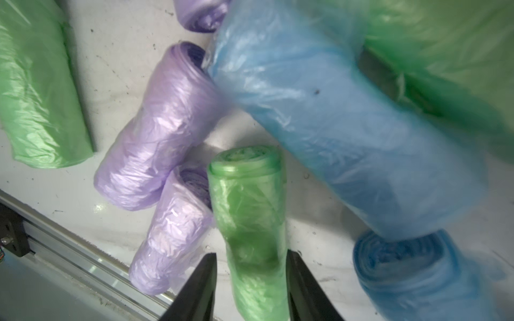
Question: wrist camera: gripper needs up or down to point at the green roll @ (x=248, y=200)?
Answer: Up

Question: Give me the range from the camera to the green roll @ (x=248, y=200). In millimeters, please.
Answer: 82 millimeters

